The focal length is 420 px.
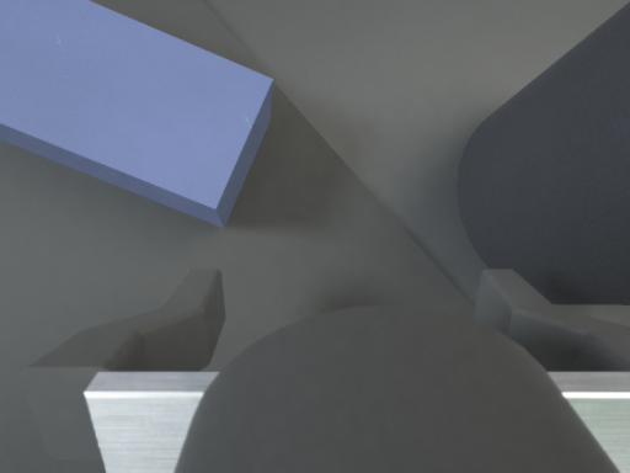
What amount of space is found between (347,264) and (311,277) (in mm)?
15

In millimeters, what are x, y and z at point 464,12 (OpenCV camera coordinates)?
(66, -99, 187)

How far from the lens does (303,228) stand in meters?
0.16

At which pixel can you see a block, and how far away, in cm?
(129, 104), 12.5 cm

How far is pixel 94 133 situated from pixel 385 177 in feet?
0.34

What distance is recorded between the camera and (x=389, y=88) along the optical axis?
176 mm

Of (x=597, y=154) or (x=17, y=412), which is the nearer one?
(x=597, y=154)

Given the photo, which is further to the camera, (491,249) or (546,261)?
(491,249)

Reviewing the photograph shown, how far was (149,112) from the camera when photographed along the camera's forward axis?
0.13 meters

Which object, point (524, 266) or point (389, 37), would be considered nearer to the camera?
point (524, 266)

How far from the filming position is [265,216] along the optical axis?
0.16 metres

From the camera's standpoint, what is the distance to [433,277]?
0.16 meters

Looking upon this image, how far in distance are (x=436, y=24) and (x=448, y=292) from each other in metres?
0.12

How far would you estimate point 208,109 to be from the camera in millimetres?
128

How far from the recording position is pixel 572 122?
109 mm

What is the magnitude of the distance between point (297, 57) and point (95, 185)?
0.305 feet

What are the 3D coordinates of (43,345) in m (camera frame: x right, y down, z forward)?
(-0.091, 0.036, 0.141)

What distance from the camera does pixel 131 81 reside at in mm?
126
